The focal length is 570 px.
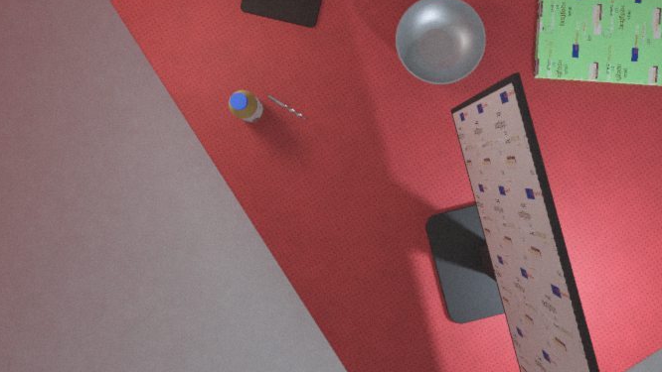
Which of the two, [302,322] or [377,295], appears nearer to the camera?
[377,295]

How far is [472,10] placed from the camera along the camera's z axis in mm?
1062

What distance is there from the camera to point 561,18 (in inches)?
43.24

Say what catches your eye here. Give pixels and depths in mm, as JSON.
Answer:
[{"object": "book", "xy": [602, 37], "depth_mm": 1097}, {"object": "phone", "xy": [281, 1], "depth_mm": 1117}, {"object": "bowl", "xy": [440, 40], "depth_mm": 1116}, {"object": "monitor", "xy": [516, 253], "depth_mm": 817}]

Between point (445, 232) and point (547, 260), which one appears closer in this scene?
point (547, 260)

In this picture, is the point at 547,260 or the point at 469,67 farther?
the point at 469,67

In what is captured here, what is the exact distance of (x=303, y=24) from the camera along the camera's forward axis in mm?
1117

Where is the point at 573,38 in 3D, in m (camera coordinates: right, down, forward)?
(0.471, -0.289, 1.099)

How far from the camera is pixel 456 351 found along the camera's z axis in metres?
1.135

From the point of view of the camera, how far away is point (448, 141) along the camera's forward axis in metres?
1.125

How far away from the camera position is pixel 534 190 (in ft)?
2.180

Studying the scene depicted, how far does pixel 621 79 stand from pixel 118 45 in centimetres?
157.2

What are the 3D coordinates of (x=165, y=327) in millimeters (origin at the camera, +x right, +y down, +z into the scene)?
(-565, 484, 1962)

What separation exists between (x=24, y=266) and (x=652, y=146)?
1.922 metres

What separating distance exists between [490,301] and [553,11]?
0.579m

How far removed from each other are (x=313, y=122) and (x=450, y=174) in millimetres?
291

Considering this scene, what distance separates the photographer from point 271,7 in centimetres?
111.7

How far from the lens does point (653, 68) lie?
1097 mm
